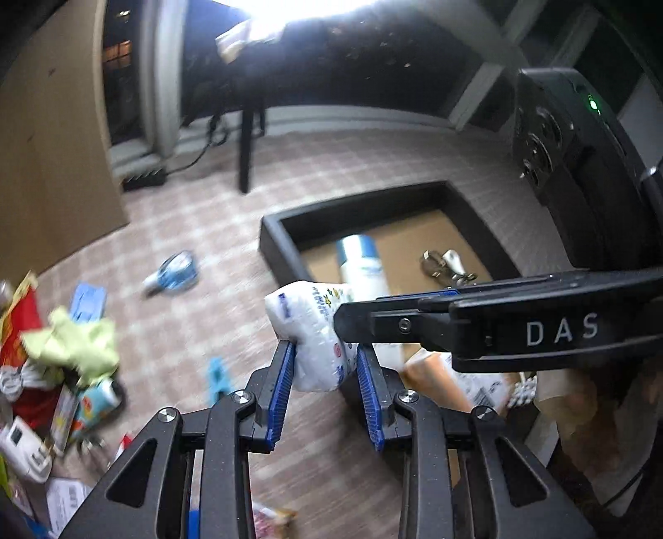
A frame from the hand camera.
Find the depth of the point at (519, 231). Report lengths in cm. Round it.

Approx. 48 centimetres.

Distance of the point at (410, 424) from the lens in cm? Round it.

Approx. 7 centimetres.

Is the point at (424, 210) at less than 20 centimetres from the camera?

Nope.

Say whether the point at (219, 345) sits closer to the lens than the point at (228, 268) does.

Yep.

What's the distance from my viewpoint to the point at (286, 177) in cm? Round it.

Approx. 32 centimetres.

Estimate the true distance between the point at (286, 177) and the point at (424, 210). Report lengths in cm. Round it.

Approx. 22 centimetres.

